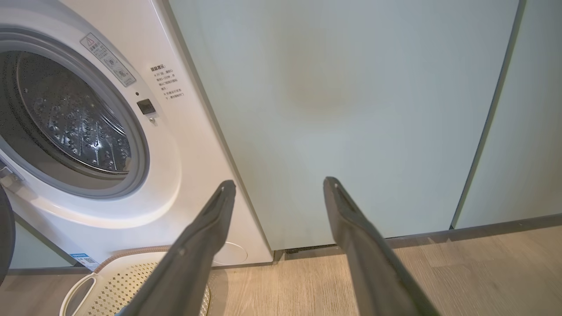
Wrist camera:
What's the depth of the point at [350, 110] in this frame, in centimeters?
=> 32 centimetres
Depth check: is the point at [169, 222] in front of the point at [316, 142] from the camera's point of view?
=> no
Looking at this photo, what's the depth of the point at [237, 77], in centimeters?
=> 29 centimetres
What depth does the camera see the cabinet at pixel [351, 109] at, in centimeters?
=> 32 centimetres
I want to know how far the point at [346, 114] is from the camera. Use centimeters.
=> 32 centimetres
